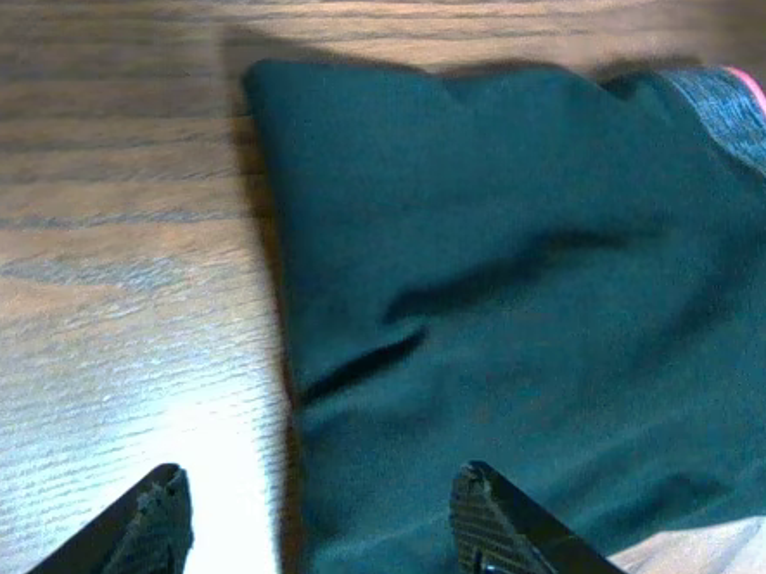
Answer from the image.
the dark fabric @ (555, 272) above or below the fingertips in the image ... above
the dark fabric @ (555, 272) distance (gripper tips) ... 16.6 centimetres
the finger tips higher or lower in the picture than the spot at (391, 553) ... higher
